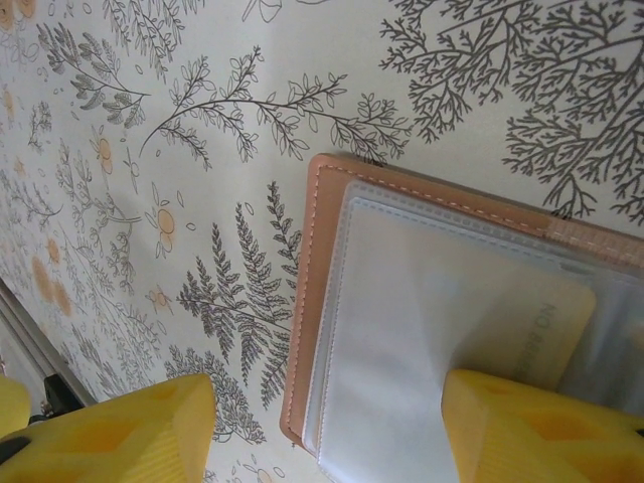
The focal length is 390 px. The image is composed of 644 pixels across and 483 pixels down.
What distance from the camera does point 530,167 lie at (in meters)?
0.079

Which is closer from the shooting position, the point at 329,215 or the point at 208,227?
the point at 329,215

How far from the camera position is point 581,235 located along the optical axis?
0.242 ft

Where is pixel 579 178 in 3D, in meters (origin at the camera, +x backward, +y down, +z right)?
(-0.074, -0.012, 0.049)

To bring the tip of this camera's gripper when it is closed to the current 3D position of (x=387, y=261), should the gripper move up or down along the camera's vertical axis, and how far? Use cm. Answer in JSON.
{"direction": "up", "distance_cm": 3.1}

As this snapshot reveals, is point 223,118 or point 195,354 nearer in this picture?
point 223,118

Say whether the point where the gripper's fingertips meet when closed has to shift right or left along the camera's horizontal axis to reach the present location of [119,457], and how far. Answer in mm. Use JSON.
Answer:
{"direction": "left", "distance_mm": 32}

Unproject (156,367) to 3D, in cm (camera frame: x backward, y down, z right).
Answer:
(-21.8, 7.1, -9.4)

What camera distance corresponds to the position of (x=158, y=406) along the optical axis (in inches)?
2.89

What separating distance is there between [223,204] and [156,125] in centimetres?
4.9

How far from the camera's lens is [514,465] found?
62mm

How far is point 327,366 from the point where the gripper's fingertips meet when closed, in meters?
0.026

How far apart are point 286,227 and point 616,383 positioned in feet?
0.301

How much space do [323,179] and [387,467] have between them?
84mm

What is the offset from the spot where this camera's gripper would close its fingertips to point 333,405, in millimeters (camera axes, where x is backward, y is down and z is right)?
(-28, 15, 1)

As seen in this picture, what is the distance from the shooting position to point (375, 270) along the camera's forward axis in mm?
99

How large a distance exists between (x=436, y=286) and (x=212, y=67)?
0.102m

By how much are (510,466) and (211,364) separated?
14.3 cm

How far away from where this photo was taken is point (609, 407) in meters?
0.076

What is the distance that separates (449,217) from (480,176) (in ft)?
0.038

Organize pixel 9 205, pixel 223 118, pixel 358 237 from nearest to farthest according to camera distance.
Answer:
pixel 358 237 → pixel 223 118 → pixel 9 205

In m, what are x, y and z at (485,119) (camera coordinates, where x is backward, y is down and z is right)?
(-0.082, -0.026, 0.034)

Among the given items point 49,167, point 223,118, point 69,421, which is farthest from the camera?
point 49,167

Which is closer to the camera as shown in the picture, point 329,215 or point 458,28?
point 458,28

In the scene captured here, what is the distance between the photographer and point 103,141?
0.636 ft

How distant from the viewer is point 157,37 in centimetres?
14.6

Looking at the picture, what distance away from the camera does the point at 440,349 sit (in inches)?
3.66
